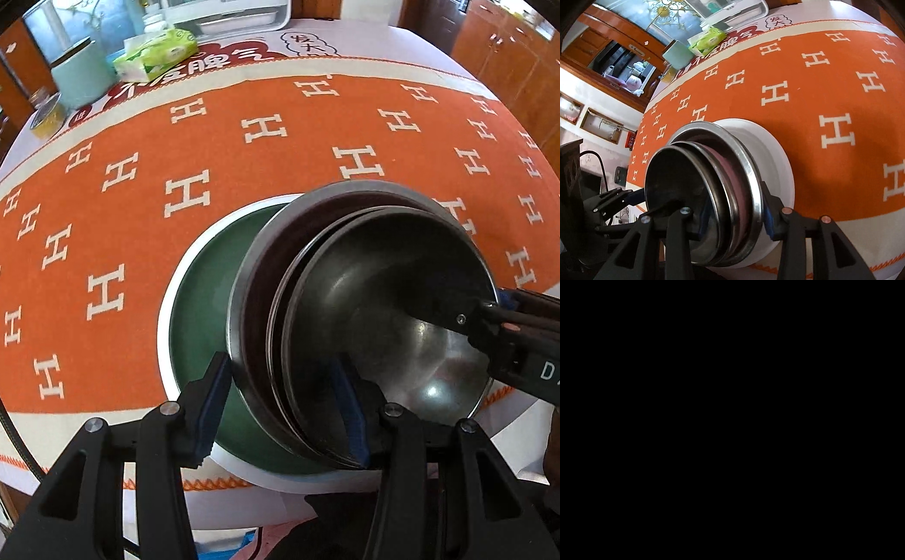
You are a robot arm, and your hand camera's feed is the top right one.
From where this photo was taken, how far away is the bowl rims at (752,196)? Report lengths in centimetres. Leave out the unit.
9.0
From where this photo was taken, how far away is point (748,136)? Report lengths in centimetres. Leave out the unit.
18.0
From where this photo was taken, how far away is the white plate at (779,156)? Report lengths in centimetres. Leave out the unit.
14.5
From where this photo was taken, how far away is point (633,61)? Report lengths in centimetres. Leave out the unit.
152.0
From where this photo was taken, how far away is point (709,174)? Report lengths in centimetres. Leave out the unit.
8.8
